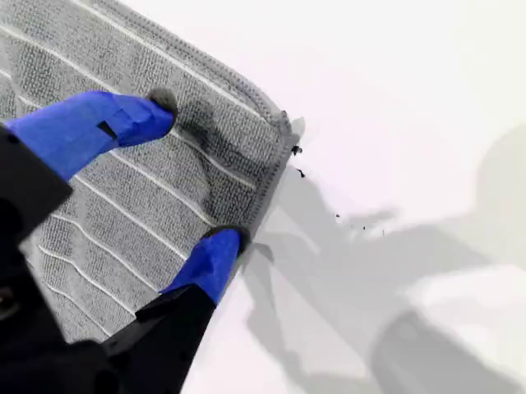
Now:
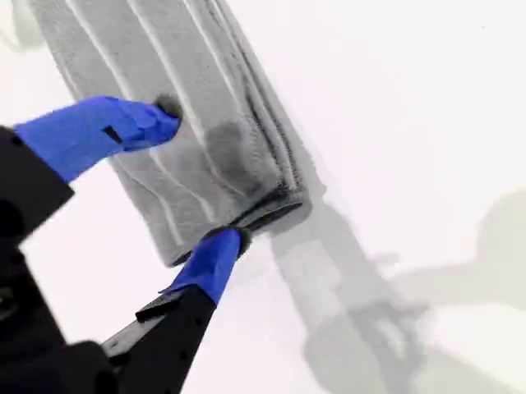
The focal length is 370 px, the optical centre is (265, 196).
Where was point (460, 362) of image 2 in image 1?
out of view
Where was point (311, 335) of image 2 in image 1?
out of view
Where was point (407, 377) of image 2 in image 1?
out of view
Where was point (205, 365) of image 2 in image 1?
out of view
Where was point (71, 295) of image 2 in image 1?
out of view
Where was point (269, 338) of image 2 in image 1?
out of view
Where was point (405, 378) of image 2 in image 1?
out of view
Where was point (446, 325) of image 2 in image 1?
out of view
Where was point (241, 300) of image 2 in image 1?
out of view
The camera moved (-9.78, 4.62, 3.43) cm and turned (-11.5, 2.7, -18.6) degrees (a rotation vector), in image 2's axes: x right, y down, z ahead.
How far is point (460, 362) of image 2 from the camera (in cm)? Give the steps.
In image 1: out of view, so can't triangulate
Depth: about 14.5 cm
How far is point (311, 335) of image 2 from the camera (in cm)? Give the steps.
In image 1: out of view, so can't triangulate
Depth: about 17.6 cm
